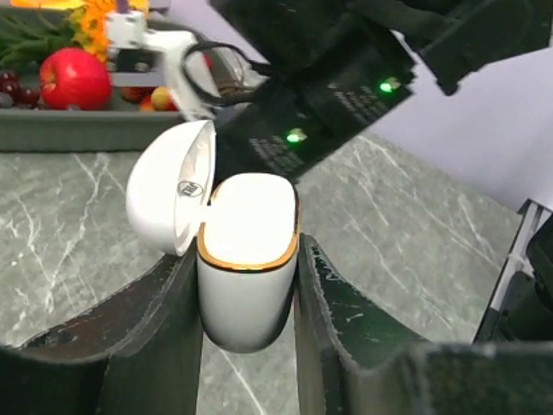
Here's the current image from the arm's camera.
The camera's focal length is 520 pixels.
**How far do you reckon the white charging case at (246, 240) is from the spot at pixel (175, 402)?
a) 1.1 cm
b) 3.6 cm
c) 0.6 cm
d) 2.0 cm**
b

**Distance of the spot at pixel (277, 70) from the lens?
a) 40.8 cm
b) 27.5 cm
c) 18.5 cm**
b

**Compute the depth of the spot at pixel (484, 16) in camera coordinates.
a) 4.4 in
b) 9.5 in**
b

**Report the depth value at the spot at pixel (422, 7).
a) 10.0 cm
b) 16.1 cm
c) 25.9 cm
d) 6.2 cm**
c

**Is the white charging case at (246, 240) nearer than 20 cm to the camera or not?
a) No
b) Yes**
b

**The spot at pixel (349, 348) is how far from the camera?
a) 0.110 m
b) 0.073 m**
b

